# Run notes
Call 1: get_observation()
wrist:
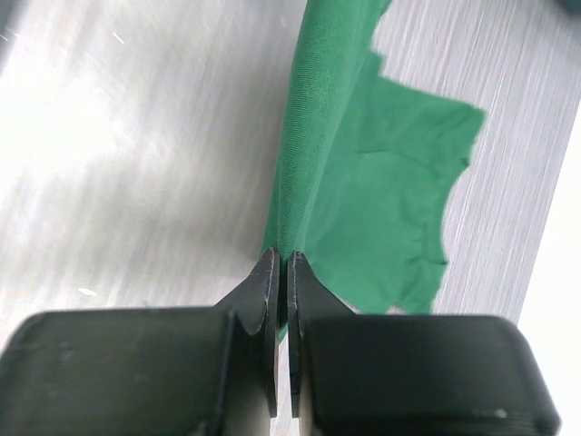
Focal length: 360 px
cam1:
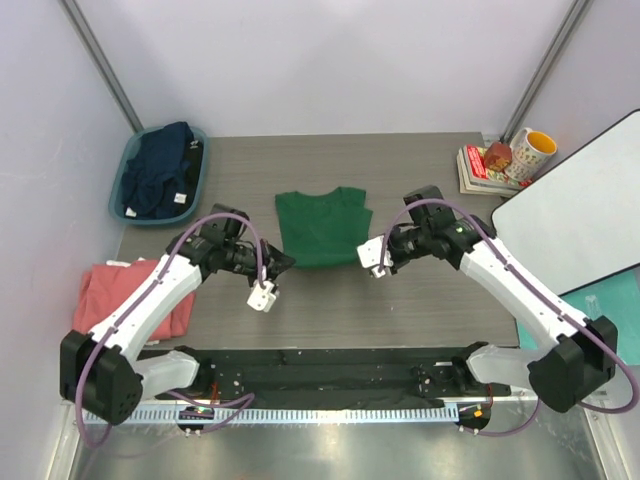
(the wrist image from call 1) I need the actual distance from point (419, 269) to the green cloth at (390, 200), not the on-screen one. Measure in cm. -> 9.9 cm
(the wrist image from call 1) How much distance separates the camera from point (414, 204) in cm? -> 41.9 cm
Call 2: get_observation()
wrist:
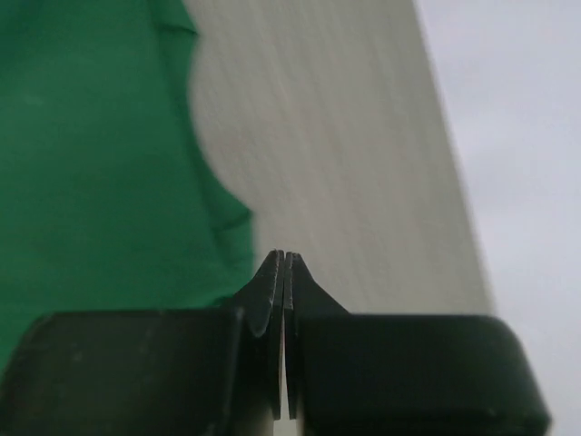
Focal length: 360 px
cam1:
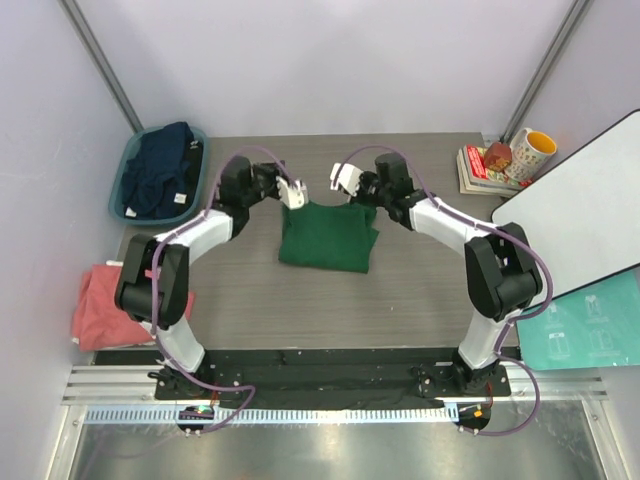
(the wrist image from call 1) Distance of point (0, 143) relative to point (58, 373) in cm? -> 28.0 cm
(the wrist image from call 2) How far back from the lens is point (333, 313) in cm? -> 8.2 cm
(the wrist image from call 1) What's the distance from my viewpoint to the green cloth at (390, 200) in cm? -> 40.0 cm
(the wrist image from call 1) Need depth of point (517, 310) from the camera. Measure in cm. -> 55.8 cm
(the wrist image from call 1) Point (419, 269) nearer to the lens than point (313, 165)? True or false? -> false
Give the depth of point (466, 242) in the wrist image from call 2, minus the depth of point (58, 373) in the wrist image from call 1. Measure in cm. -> 38.4 cm
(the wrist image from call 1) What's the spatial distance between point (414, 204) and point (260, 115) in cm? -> 21.3 cm
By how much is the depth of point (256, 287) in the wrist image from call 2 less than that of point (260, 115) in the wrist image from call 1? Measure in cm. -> 22.4 cm
